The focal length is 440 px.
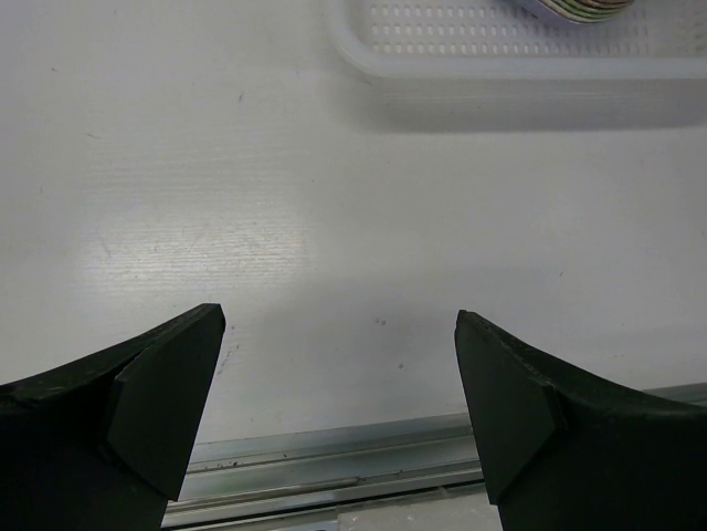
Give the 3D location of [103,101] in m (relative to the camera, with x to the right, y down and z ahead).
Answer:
(-0.192, -0.129, 0.329)

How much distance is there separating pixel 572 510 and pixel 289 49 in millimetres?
360

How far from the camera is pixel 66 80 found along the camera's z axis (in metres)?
0.33

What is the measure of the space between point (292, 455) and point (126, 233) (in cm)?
21.6

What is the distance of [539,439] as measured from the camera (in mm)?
82

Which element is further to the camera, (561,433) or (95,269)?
(95,269)

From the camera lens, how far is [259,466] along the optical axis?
342 millimetres

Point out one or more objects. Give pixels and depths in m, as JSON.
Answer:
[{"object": "white worktop", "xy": [331, 199], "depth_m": 0.350}]

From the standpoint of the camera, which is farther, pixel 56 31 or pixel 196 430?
pixel 56 31

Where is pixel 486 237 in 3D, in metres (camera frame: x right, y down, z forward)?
(0.112, -0.027, 0.365)

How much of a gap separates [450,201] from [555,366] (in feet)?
0.92

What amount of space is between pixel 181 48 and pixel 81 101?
8.6 cm

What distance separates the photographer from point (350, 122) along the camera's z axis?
352 mm

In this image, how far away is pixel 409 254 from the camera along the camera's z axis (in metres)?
0.36

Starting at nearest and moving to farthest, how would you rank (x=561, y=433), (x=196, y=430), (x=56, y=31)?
(x=561, y=433) → (x=196, y=430) → (x=56, y=31)

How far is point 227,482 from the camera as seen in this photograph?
338mm

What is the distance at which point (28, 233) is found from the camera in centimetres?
32.2

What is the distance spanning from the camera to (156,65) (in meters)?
0.33
